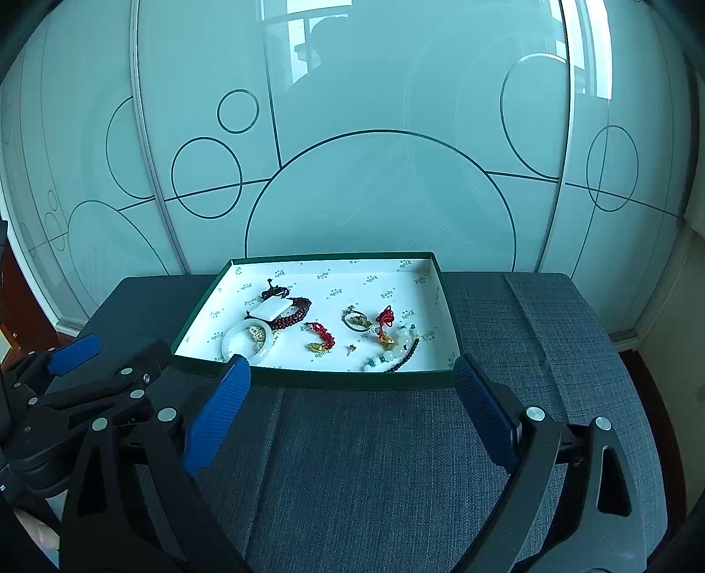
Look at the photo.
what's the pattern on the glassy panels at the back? Dark circles, arcs and straight lines
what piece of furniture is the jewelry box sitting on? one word Table
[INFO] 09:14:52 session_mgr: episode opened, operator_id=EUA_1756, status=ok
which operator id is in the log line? The operator id is EUA_1756.
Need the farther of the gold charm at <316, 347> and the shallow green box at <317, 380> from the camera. the gold charm
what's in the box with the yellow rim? The box's rim is dark green, not yellow, and it holds jewelry such as bracelets and a white bangle.
